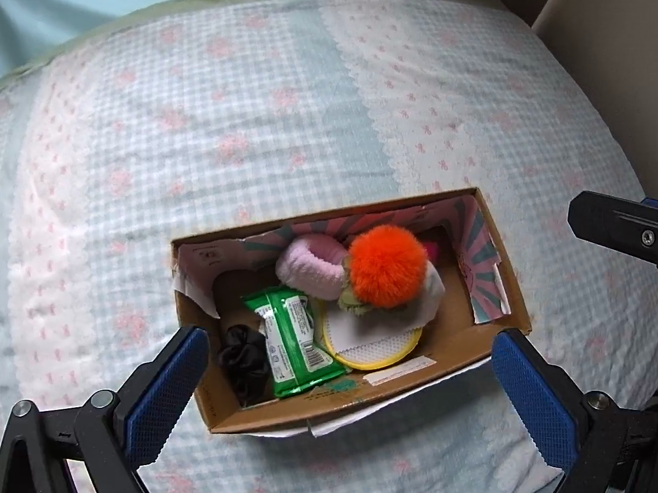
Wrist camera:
Q1. Horizontally in the image, is the orange pom-pom on the left or the right of the small cardboard box at column 216, row 266?
A1. Right.

Q2. Is the orange pom-pom wider than 3 centimeters across?
A2. Yes.

Q3. Up or down: where is the green packet in the image relative to the orange pom-pom?
A3. Down.

Q4. vertically in the picture, does the green packet go down or up to reach the small cardboard box at column 216, row 266?
A4. Up.

